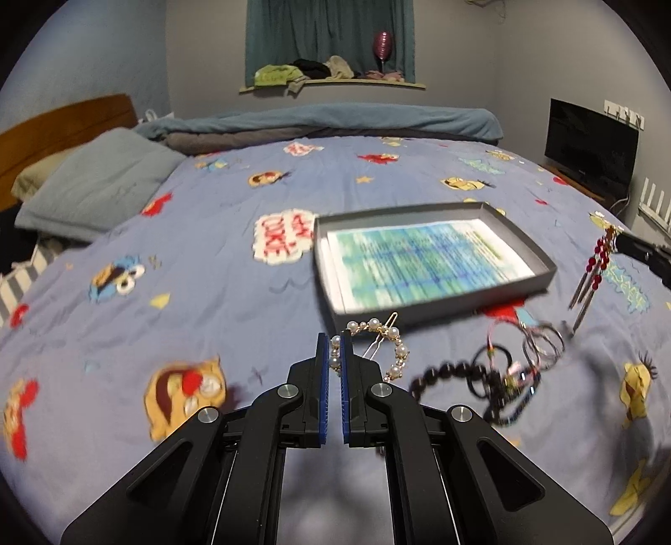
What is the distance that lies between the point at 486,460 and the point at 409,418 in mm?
27

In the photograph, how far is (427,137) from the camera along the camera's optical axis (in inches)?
40.23

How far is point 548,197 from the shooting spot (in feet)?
1.656

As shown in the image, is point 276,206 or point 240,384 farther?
point 276,206

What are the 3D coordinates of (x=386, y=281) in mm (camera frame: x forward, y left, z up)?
(299, -60, -6)

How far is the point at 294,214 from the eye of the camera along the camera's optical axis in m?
0.435

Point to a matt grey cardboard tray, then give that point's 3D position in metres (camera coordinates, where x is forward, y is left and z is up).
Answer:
(529, 251), at (0.293, -0.279, 0.036)

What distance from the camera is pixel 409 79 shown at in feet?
5.740

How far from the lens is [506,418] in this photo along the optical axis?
154mm

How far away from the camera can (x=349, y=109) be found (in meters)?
0.990

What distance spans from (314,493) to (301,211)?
41.5 cm

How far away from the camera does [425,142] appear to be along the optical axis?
93.0 centimetres

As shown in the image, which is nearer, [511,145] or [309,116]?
[309,116]

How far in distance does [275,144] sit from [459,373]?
38.67 inches

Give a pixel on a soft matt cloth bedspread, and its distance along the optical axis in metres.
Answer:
[235, 251], 0.359 metres

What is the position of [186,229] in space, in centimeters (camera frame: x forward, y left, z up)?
(41.3, 27.2, 8.6)

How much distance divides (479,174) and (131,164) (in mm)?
1120

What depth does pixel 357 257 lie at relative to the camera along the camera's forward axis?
1.111 ft

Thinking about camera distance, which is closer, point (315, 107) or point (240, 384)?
point (240, 384)
